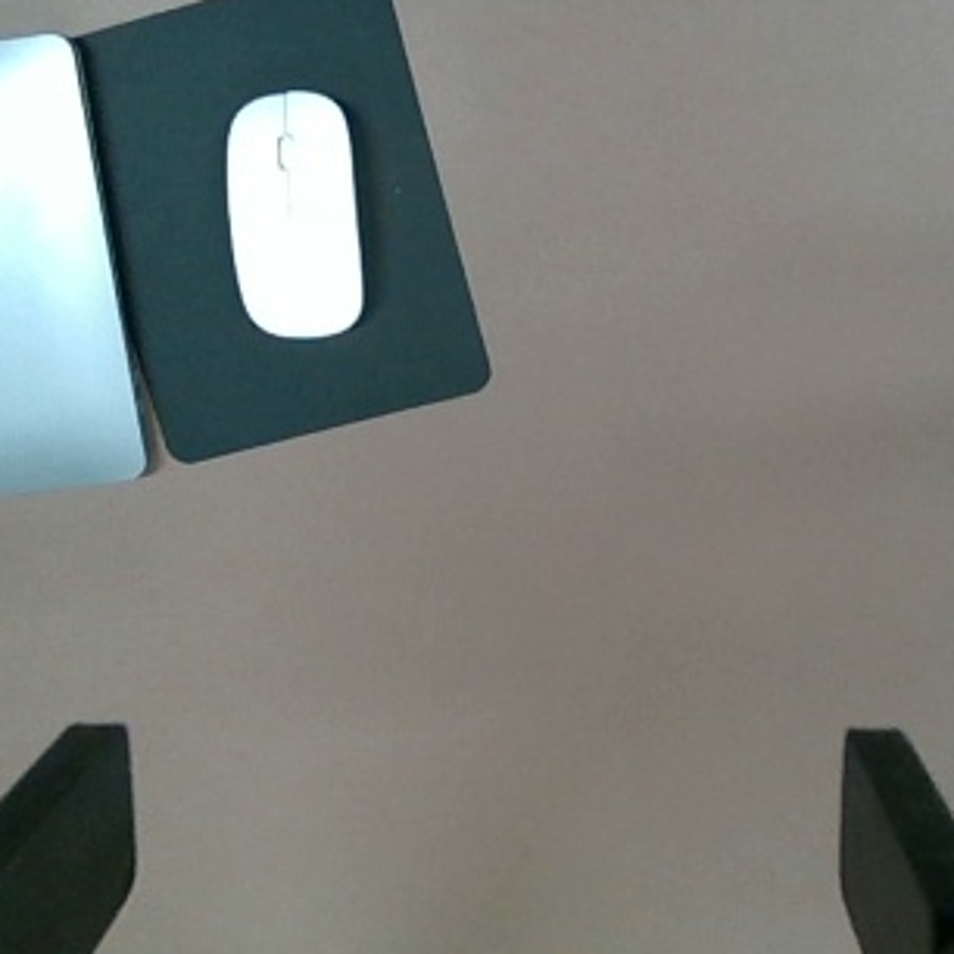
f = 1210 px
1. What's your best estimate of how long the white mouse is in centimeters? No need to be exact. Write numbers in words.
Eleven centimetres
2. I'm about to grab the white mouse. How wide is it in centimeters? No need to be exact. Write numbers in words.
Six centimetres
